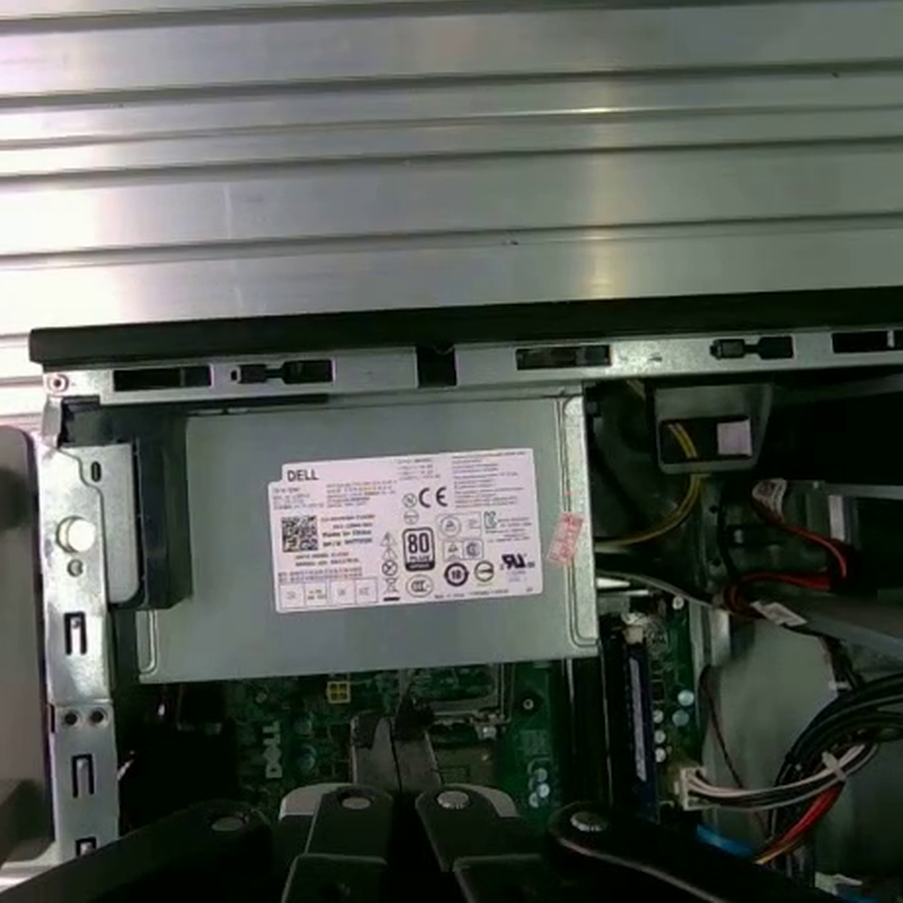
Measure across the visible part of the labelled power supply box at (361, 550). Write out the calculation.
Physical span: about 7.5 cm
Endpoints: (354, 410), (367, 668)
Apparent span = sqrt((367 - 354)^2 + (668 - 410)^2) = 258 px
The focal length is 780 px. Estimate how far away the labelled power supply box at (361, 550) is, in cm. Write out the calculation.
Depth = focal length * physical span / apparent span = 780 * 7.5 / 258 = 22.7 cm
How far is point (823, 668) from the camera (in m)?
0.38
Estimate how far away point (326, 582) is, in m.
0.22
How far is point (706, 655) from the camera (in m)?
0.38
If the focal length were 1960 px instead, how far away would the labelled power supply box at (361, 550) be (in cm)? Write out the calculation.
Depth = focal length * physical span / apparent span = 1960 * 7.5 / 258 = 57.0 cm
